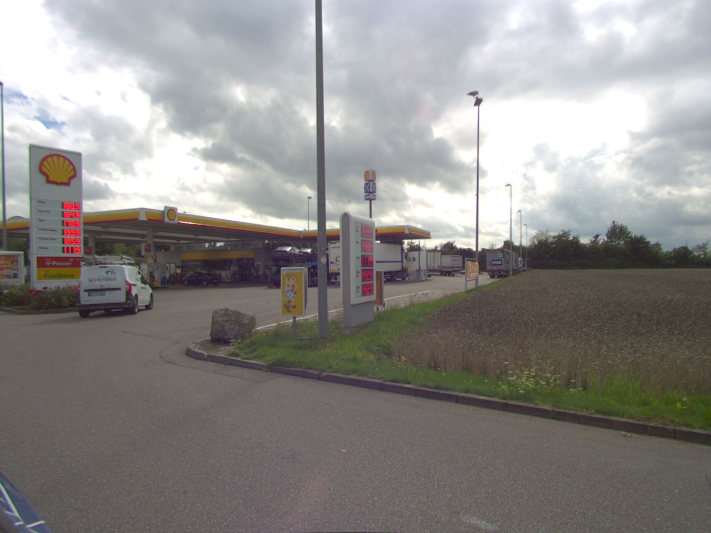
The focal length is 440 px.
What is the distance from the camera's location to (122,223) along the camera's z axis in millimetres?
31072

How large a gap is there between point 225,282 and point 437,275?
32760 mm

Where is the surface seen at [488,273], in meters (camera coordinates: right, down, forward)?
(18.80, 0.96, 62.78)

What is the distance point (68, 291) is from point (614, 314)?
20.3 meters

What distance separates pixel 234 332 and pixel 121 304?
860 centimetres

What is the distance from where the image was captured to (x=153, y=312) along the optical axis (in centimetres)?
1813

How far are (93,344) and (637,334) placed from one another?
1078 cm

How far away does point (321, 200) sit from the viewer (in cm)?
866

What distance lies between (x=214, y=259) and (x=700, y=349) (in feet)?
175

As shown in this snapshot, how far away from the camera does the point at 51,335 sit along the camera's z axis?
11104 mm

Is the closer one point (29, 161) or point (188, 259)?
point (29, 161)

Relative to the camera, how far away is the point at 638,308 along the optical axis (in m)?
10.2

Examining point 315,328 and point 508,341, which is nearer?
point 508,341

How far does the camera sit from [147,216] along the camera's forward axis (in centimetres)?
3080

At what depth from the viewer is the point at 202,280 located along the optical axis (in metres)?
44.6

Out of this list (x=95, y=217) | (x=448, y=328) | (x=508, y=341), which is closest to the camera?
(x=508, y=341)

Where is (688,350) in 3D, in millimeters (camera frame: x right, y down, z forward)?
(4523, 1113, 6071)

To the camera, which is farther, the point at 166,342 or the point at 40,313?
the point at 40,313

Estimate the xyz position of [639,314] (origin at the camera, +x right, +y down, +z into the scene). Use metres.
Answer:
(6.04, 1.00, 9.51)

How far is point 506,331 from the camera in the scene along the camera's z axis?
8293mm

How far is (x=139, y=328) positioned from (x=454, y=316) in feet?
28.1

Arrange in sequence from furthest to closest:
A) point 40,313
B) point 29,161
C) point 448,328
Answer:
point 29,161, point 40,313, point 448,328

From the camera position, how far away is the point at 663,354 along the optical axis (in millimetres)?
5969
